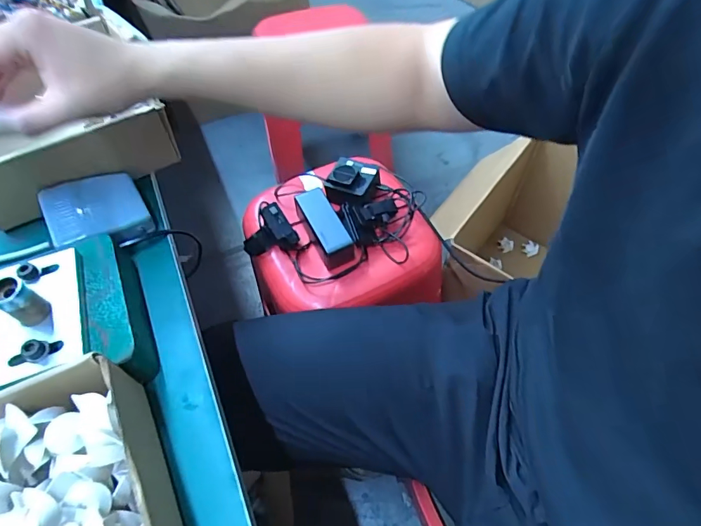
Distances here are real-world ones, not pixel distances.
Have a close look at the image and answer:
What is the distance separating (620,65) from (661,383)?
179mm

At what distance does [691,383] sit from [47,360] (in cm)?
40.2

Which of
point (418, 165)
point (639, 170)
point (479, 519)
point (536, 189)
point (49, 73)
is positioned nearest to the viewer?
point (639, 170)

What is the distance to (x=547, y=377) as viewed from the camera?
1.221 feet

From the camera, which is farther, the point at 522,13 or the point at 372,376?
the point at 372,376

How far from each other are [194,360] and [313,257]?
385mm

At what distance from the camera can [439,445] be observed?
1.458 ft

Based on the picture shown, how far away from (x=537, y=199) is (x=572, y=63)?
0.991 m

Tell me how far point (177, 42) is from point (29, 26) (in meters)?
0.105

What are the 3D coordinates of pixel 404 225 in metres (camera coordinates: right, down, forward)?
(0.090, -0.062, 0.719)

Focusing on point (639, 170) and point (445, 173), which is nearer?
point (639, 170)

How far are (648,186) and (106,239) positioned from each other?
1.292ft

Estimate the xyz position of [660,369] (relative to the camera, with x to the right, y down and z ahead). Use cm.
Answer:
(17.9, 6.2, 25.1)

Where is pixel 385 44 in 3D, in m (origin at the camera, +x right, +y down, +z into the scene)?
(0.033, -0.203, 0.403)

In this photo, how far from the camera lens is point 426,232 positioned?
2.404 ft

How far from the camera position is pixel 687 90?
19.7cm

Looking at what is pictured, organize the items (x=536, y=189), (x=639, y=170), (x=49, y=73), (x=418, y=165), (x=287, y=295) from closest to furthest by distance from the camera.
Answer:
(x=639, y=170), (x=49, y=73), (x=287, y=295), (x=536, y=189), (x=418, y=165)

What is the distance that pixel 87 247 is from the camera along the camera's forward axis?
36.5 centimetres

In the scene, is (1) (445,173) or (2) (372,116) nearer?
(2) (372,116)

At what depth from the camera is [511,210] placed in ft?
3.852

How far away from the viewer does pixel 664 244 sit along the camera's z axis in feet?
0.753

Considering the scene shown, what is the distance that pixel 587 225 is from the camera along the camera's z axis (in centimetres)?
28.0

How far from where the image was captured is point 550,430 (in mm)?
372
